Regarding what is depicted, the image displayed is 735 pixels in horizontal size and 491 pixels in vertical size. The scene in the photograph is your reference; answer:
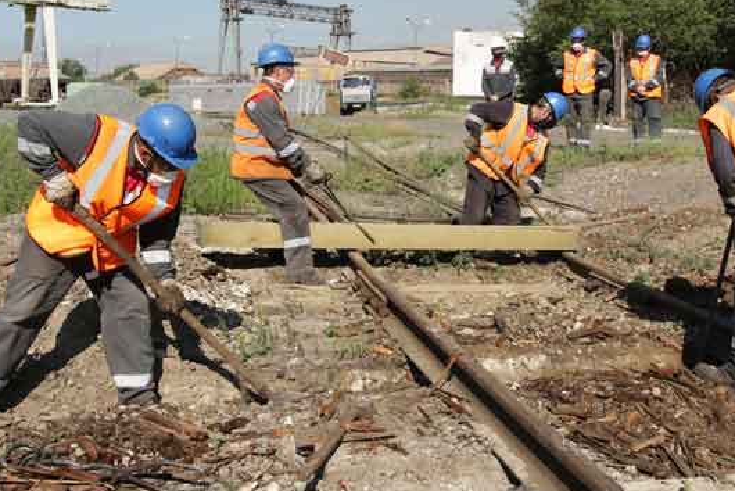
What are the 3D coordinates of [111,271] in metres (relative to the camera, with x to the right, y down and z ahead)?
(-1.29, 0.13, 4.34)

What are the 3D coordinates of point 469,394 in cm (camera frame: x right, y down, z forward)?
(50, 73, 416)

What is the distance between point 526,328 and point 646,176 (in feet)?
20.0

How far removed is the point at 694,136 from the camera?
1488 cm

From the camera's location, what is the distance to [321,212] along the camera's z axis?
8.56 meters

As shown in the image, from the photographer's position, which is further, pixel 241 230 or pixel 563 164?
pixel 563 164

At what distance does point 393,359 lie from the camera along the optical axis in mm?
4881

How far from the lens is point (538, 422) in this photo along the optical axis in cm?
352

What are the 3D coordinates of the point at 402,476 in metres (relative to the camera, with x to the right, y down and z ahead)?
(0.14, 0.93, 3.44)

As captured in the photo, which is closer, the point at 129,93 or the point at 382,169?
the point at 382,169

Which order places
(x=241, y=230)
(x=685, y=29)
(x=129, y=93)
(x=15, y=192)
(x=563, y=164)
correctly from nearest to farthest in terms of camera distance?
(x=241, y=230), (x=15, y=192), (x=563, y=164), (x=129, y=93), (x=685, y=29)

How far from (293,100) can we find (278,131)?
26819mm

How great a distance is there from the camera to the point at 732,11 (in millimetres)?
27942

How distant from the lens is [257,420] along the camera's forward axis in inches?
160

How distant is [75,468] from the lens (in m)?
3.48

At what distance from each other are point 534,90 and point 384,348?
1285 inches

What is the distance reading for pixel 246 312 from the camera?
5.88 meters

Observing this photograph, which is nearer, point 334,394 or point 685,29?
point 334,394

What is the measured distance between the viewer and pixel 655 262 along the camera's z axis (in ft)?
23.7

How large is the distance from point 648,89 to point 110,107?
1016 centimetres

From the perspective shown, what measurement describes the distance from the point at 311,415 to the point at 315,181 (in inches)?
112

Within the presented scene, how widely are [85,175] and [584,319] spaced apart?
3.28 metres

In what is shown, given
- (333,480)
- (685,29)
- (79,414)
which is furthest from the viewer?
(685,29)
